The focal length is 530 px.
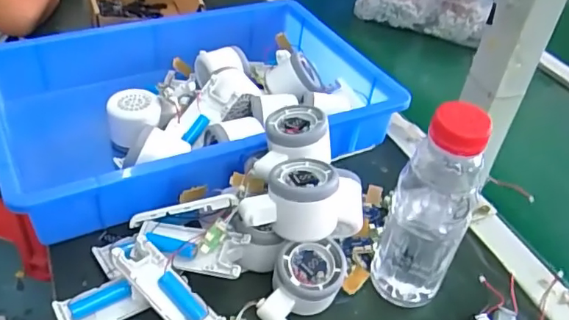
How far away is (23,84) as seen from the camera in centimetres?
64.7

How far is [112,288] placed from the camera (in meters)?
0.455

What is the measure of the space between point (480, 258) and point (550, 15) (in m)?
0.231

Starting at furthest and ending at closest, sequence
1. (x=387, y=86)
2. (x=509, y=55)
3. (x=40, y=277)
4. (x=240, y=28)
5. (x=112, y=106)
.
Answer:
1. (x=40, y=277)
2. (x=240, y=28)
3. (x=387, y=86)
4. (x=112, y=106)
5. (x=509, y=55)

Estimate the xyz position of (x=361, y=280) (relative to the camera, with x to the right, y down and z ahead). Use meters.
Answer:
(0.072, 0.113, 0.496)

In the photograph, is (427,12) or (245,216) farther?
(427,12)

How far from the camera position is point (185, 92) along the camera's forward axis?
1.990 ft

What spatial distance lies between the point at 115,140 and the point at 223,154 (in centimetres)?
15.0

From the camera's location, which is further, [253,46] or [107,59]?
[253,46]

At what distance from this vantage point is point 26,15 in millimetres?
760

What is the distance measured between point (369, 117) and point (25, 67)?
16.24 inches

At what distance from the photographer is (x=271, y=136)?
48.6 cm

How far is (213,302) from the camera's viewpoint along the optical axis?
0.456 m

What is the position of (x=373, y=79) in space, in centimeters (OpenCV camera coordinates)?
(10.7, -9.7, 64.0)

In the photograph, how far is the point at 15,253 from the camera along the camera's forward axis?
4.344 ft

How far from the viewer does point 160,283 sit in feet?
1.440

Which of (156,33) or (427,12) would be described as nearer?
(156,33)

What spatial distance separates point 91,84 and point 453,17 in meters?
0.581

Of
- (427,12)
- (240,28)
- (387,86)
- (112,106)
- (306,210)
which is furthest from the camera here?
(427,12)

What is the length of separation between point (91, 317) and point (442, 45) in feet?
2.340

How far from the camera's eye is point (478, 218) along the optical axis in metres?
0.573

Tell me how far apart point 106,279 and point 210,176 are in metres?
0.135

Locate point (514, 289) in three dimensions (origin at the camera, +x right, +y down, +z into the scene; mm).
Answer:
(216, 122, 499)
